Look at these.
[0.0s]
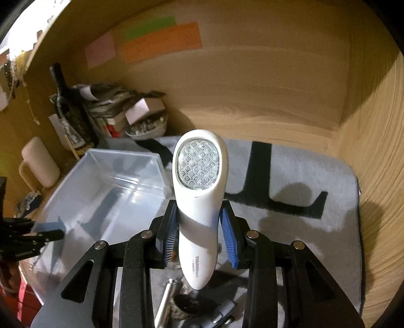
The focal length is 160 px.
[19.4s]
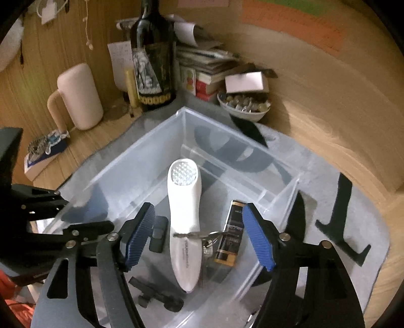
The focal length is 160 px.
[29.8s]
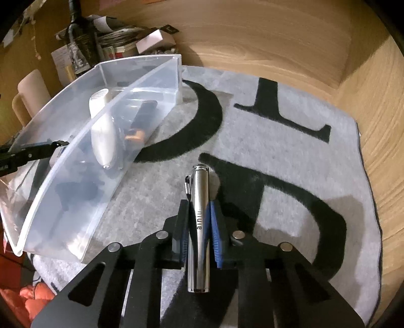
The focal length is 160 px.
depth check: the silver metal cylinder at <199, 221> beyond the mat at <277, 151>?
no
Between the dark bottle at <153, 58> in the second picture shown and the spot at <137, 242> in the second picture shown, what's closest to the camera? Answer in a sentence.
It's the spot at <137, 242> in the second picture shown.
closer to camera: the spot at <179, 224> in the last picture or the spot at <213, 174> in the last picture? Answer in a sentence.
The spot at <179, 224> in the last picture is nearer.
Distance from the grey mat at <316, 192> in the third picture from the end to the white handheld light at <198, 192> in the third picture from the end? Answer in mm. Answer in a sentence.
It's about 216 mm.
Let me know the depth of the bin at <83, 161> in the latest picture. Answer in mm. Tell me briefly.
Somewhere near 86 mm.
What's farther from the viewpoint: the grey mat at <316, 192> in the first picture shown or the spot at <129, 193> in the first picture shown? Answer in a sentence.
It would be the spot at <129, 193> in the first picture shown.
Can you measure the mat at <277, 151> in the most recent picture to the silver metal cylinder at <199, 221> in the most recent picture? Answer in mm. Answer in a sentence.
That's roughly 124 mm.
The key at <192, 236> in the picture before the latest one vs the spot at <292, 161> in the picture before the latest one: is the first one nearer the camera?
yes
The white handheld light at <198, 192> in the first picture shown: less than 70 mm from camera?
no
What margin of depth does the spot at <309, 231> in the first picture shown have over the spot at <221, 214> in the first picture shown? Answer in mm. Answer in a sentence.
I'd say 50 mm.
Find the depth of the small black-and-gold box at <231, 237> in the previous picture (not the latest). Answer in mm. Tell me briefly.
About 157 mm from the camera.
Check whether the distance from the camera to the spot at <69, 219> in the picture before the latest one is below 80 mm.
no
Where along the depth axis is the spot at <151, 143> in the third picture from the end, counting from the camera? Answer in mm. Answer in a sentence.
It's roughly 334 mm from the lens.
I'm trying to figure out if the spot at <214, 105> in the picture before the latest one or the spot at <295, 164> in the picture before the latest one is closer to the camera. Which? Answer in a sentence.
It's the spot at <295, 164> in the picture before the latest one.
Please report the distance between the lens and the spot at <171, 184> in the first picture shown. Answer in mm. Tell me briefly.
Approximately 258 mm.
